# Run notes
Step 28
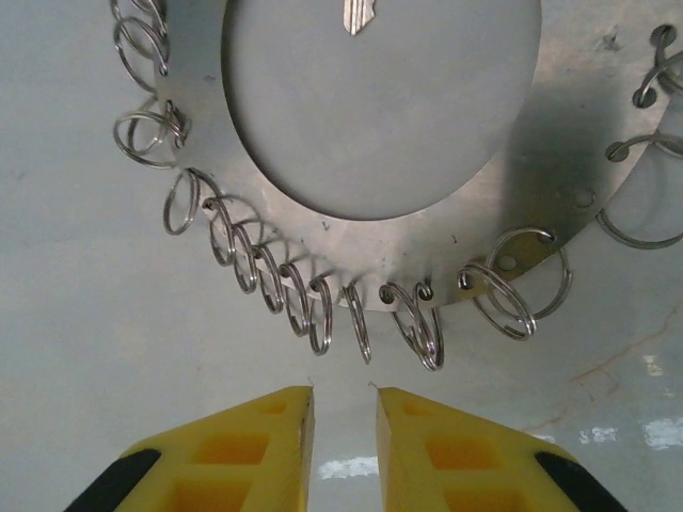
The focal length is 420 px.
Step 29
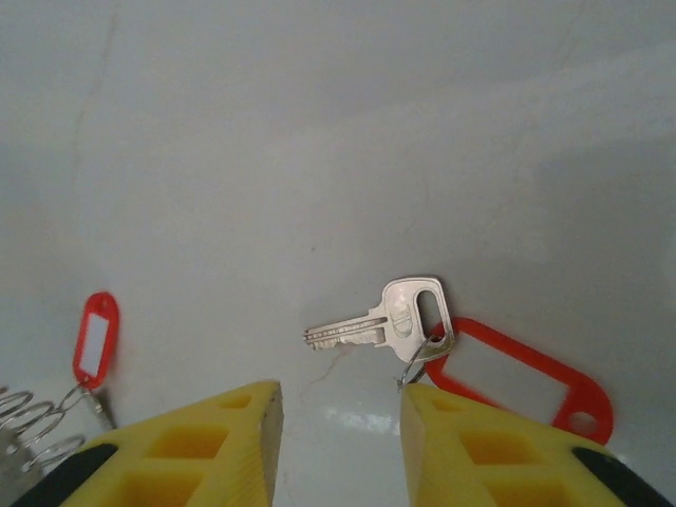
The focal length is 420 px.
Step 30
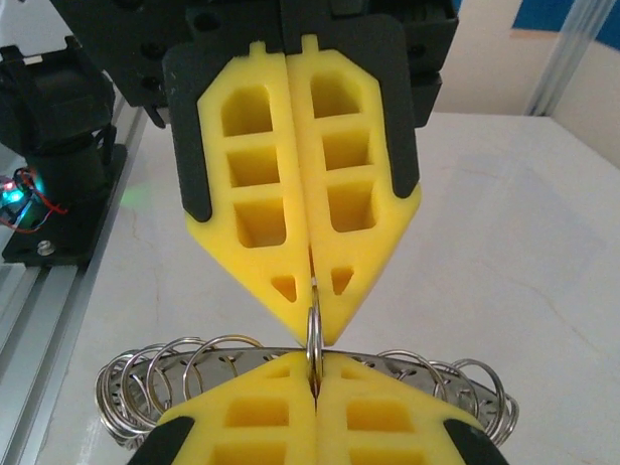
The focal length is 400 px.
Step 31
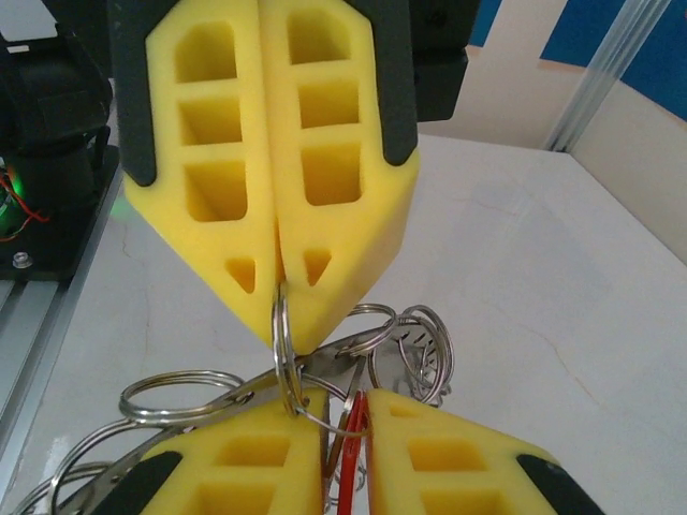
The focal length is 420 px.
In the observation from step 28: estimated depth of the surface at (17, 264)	20 centimetres
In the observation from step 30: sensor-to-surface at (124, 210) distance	40 centimetres
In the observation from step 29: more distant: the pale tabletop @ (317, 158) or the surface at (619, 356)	the pale tabletop @ (317, 158)
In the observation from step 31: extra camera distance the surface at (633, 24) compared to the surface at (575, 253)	14 centimetres
